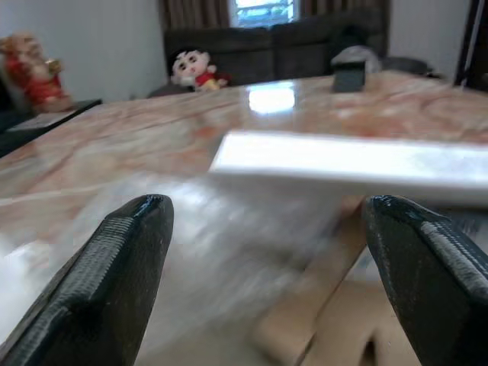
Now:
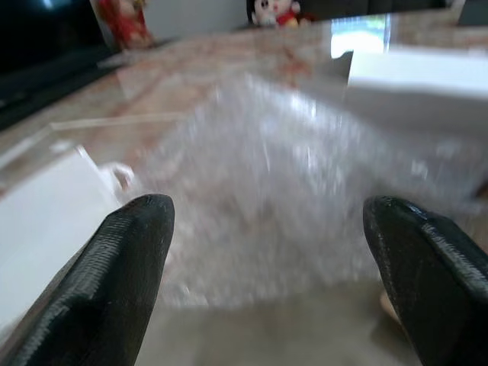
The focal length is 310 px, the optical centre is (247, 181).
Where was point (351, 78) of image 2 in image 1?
[218, 165]
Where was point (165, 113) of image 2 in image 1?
[83, 183]
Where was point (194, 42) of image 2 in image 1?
[113, 108]
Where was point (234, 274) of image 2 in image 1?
hidden
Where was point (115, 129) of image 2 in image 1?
[31, 202]
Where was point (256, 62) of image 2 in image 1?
[171, 128]
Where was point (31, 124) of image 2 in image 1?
out of view
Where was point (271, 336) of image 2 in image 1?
out of view
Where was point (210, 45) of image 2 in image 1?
[129, 111]
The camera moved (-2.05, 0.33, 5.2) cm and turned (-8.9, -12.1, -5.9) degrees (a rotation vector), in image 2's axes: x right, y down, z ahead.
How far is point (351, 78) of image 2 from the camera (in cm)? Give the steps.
Match in image 1: (218, 165)
Lens distortion: small
With the camera's turn undone = (218, 165) rotated by (8.9, 12.1, 5.9) degrees = (288, 116)
Shift in x = 288 - 351 = -63 px
Pixels from centre = 288 - 247 = 41 px
Depth = (focal length * move right - pixels from centre * move ahead) / shift = (310 * (-2.05) - 41 * 5.2) / (-63) = (-635.5 - 213.2) / (-63) = -848.7 / (-63) = 13.5 cm
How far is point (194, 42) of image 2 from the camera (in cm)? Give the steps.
Match in image 1: (113, 108)
Lens distortion: small
With the camera's turn undone = (113, 108) rotated by (8.9, 12.1, 5.9) degrees = (191, 51)
Shift in y = 51 - 42 = 9 px, too small to triangulate
Depth: about 80.3 cm
